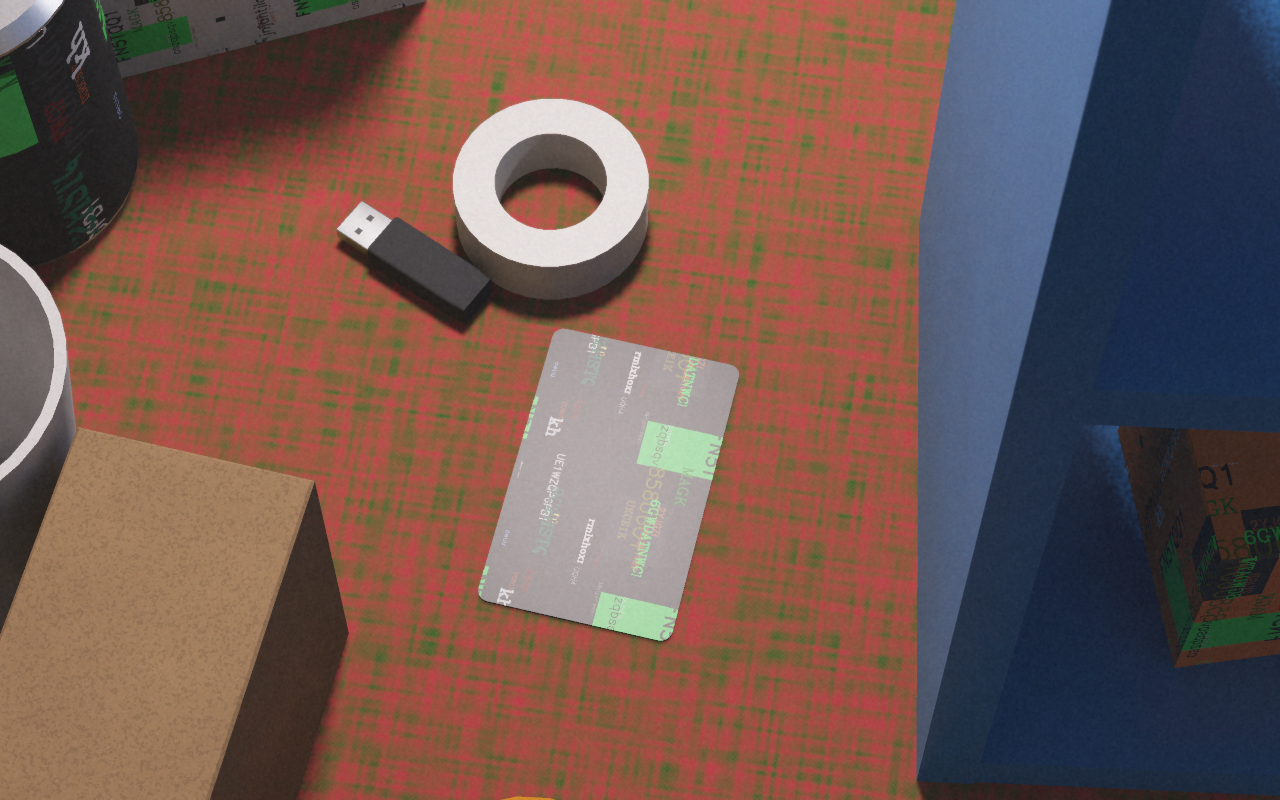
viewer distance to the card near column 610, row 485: 816mm.
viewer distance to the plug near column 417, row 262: 839mm.
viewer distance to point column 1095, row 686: 775mm.
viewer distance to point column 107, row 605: 696mm.
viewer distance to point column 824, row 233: 854mm.
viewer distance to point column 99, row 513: 707mm.
